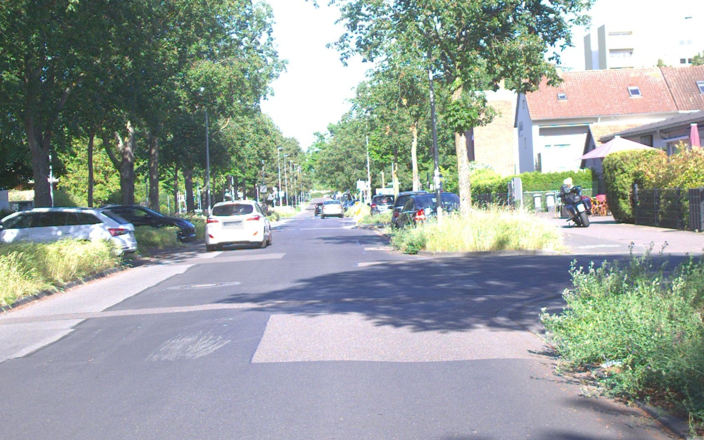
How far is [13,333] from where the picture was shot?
17.3 m

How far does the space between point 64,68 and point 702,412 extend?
30.4 m

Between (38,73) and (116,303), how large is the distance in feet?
61.1

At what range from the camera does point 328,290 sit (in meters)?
21.3

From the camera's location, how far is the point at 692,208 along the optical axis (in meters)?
36.8

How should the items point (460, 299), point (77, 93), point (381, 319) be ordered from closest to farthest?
point (381, 319) < point (460, 299) < point (77, 93)

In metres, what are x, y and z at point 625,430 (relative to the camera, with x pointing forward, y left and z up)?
(9.01, -1.72, -1.32)

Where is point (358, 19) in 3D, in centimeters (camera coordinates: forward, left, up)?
(3653, -16, 511)

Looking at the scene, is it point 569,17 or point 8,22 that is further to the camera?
point 569,17

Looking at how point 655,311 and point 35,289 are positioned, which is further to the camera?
point 35,289

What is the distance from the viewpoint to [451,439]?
8.89m

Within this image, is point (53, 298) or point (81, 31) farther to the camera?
point (81, 31)

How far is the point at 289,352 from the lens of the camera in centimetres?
1352

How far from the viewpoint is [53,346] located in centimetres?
1519

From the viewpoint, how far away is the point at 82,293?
24579 mm

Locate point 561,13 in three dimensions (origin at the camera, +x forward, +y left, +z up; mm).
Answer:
(36444, -5357, 5232)

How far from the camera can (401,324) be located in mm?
16328

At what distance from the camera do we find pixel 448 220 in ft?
123

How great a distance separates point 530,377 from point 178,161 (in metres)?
62.8

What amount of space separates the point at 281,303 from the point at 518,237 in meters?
12.6

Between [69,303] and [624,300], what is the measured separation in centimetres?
1194

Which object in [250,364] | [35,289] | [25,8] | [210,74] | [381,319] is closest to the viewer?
[250,364]

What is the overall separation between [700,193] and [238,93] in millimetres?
25265
